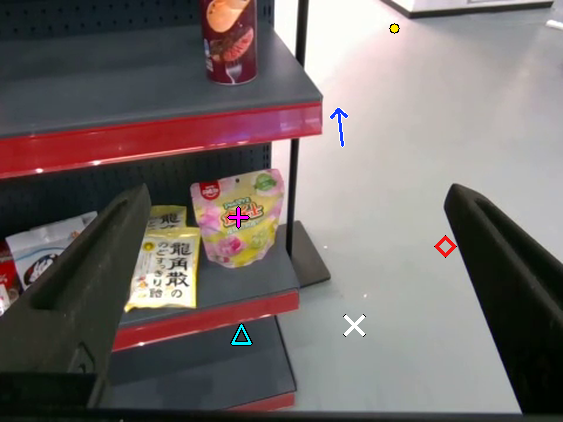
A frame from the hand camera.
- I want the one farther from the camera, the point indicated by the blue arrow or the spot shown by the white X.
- the point indicated by the blue arrow
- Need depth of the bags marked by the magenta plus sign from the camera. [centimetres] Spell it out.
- seventy-five centimetres
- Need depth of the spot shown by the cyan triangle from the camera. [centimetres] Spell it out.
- one hundred nineteen centimetres
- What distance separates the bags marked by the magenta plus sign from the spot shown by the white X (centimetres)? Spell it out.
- eighty-one centimetres
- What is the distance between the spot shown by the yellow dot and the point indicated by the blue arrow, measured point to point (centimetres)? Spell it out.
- one hundred forty-eight centimetres
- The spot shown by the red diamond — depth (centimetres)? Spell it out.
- one hundred sixty-six centimetres
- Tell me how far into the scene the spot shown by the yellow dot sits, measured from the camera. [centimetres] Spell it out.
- three hundred thirty-three centimetres
